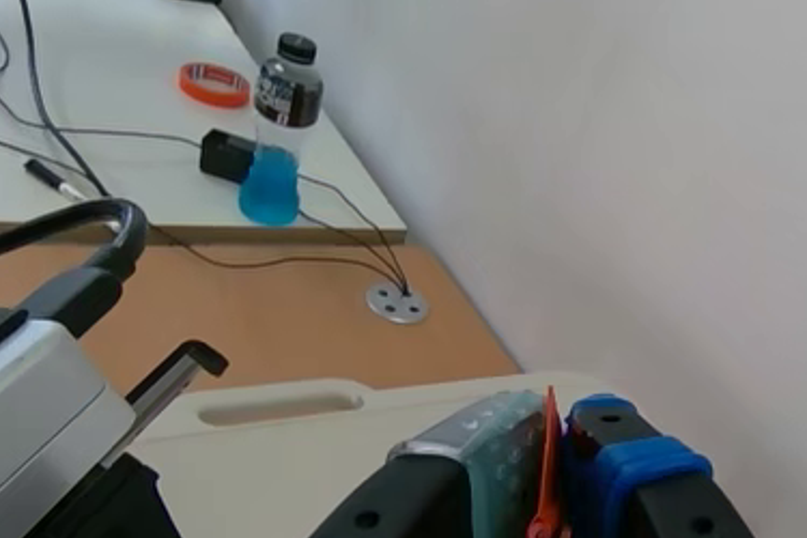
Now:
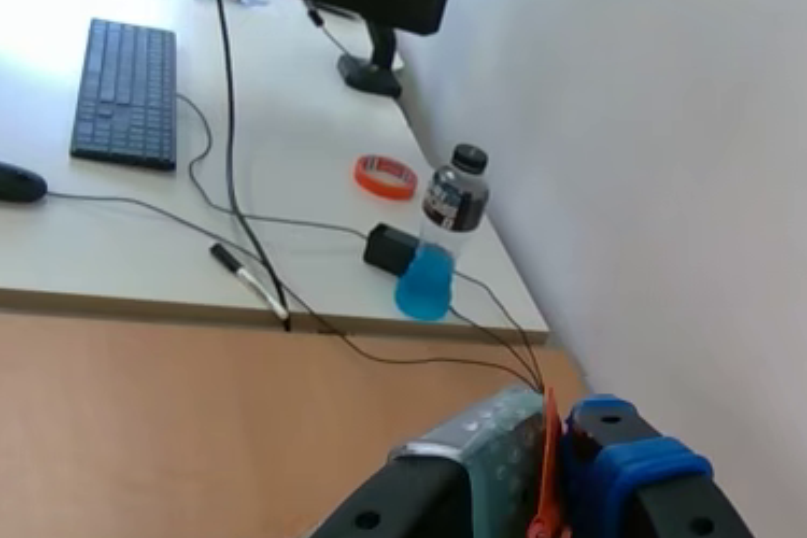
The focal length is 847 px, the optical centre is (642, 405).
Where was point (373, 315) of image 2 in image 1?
[217, 223]
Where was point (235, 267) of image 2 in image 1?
[56, 183]
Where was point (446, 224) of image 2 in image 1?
[281, 120]
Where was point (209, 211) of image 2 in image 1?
[18, 127]
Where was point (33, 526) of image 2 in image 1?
out of view
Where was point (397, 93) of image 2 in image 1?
out of view
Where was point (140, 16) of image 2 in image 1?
out of view
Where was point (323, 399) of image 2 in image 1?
[174, 308]
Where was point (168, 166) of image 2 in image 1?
out of view
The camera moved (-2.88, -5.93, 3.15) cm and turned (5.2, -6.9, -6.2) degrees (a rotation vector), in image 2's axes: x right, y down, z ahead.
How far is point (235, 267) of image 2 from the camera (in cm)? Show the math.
Same point in image 1: (56, 183)
Lens distortion: too large to triangulate
Depth by eye ≈ 95.5 cm
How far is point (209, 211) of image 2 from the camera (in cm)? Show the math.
Same point in image 1: (18, 127)
Lens distortion: too large to triangulate
Depth by eye ≈ 101.9 cm
